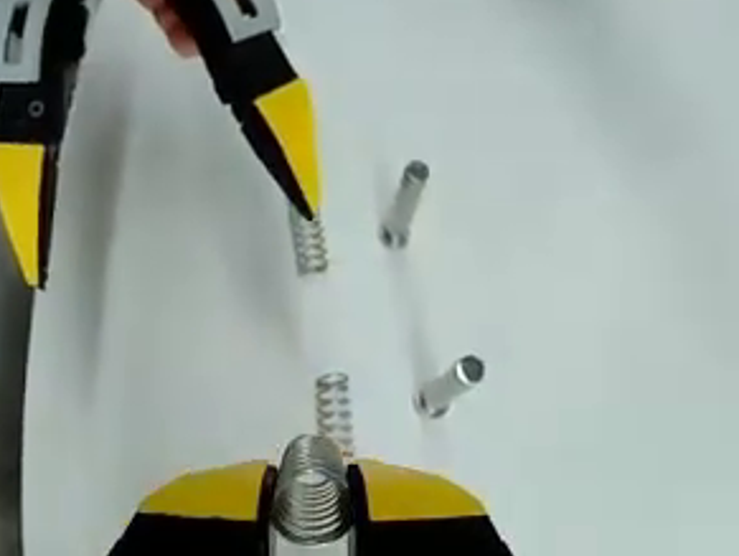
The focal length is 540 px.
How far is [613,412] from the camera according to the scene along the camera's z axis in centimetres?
26.3

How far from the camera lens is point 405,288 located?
278mm

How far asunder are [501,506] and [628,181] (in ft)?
0.762

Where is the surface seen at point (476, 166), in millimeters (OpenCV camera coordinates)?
(67, -67, 323)

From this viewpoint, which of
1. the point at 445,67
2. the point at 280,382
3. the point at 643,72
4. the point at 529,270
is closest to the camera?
the point at 280,382

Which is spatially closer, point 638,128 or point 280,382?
point 280,382

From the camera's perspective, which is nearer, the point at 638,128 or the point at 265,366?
the point at 265,366

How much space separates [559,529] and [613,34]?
414mm

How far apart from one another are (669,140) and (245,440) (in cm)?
36.9

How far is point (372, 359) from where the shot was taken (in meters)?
0.258

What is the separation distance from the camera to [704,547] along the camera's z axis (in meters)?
0.234

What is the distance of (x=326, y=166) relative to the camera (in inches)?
12.06

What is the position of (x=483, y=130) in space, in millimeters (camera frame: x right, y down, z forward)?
(76, -94, 338)

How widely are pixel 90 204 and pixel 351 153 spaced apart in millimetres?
156

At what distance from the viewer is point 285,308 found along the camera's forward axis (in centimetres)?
26.3

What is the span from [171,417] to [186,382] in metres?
0.019

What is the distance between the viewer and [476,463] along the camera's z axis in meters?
0.242

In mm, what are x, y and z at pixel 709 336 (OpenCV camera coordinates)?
(219, 41, 294)

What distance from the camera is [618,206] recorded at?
1.076 feet

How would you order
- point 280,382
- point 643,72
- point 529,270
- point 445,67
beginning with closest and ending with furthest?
point 280,382
point 529,270
point 445,67
point 643,72

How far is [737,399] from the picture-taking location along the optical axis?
0.278 m

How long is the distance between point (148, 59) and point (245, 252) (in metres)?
0.172

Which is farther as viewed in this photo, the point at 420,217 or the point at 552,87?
the point at 552,87
